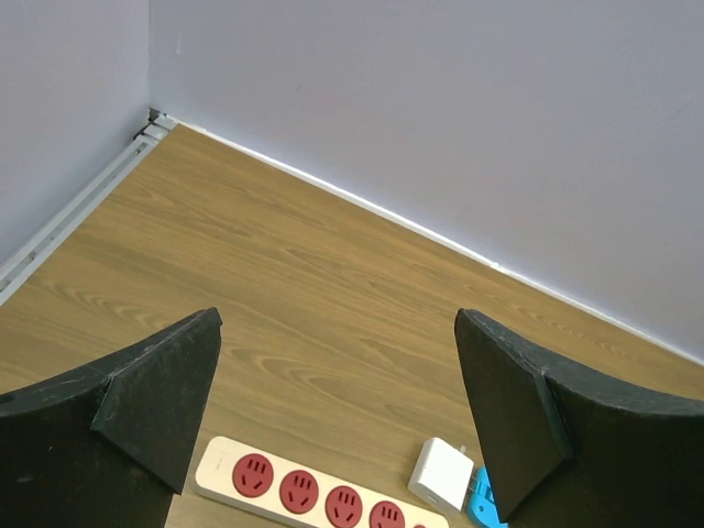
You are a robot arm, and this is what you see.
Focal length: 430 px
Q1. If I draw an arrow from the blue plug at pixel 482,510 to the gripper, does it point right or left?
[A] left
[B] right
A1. A

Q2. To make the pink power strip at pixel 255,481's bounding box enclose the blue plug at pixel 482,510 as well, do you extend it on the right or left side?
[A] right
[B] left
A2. A

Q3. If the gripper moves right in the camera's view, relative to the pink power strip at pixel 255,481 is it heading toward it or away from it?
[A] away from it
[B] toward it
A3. A

